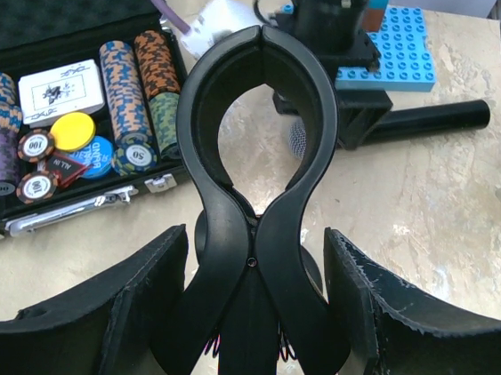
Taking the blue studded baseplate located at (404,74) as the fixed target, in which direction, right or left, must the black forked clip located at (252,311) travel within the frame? right
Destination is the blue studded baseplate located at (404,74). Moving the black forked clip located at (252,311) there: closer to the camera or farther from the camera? farther
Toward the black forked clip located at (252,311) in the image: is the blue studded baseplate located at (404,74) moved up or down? down
